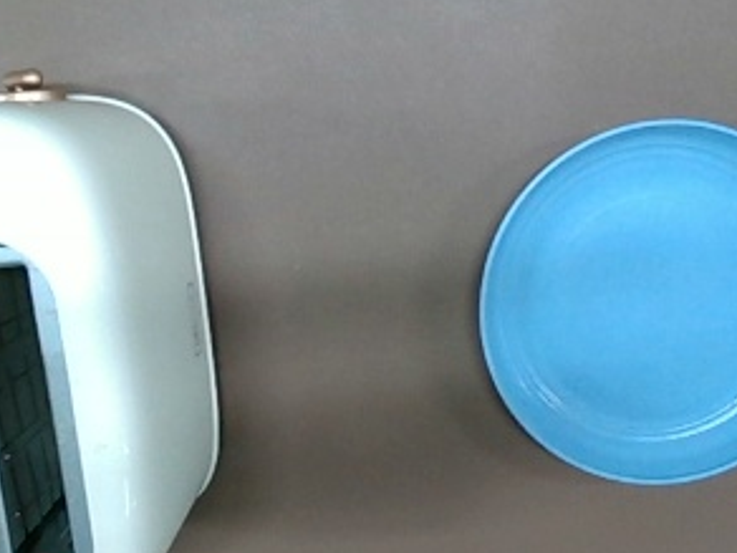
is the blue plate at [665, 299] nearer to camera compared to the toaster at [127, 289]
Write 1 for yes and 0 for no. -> 0
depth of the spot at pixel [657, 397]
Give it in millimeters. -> Depth: 541 mm.
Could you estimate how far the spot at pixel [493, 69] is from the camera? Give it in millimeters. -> Around 518 mm.
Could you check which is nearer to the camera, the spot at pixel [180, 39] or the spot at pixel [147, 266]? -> The spot at pixel [147, 266] is closest.
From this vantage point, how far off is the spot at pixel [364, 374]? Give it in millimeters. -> The camera is 548 mm from the spot at pixel [364, 374].
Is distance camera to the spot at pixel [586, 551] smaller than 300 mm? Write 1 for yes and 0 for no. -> 0
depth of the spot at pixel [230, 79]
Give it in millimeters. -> Approximately 522 mm.
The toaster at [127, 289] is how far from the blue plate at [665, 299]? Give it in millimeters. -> About 293 mm, straight-line.
